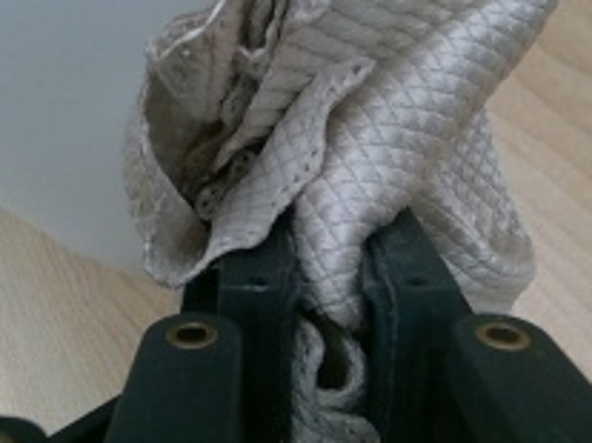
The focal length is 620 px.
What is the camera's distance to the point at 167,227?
87mm

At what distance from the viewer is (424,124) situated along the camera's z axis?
0.083 m

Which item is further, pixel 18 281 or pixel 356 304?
pixel 18 281

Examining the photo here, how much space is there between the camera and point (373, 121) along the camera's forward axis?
0.277ft

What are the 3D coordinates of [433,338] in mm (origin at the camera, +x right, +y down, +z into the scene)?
(16, 14, 75)

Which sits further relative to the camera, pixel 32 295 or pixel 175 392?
pixel 32 295

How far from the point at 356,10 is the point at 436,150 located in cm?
2.2

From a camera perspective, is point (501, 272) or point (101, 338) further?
point (101, 338)

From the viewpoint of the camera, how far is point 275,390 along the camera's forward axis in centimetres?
7.6

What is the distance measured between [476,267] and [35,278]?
0.395 ft

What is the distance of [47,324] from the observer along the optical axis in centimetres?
16.3

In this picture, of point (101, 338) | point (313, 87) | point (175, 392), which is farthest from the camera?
point (101, 338)

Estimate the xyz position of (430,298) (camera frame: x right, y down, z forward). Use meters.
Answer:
(0.016, 0.009, 0.075)

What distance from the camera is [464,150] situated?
0.312 ft

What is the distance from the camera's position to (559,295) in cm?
15.2

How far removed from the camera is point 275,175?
0.085 m

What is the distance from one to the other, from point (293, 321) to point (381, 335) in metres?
0.011

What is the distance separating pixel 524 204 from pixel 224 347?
4.44 inches

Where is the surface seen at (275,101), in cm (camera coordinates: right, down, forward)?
(-0.3, -1.6, 8.4)

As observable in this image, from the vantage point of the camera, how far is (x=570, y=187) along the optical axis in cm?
15.9

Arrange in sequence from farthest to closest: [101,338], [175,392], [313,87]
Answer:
[101,338] → [313,87] → [175,392]

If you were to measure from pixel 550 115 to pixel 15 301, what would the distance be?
0.150m

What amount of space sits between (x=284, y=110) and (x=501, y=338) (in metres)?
0.040
